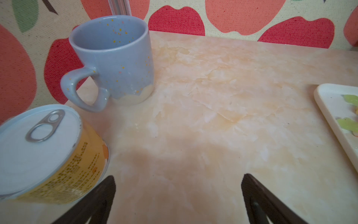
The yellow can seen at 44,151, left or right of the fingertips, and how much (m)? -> left by 0.107 m
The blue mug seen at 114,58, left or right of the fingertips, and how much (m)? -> left by 0.066 m
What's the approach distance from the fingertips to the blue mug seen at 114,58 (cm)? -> 7.9 cm
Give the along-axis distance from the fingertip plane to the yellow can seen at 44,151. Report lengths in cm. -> 1.4 cm
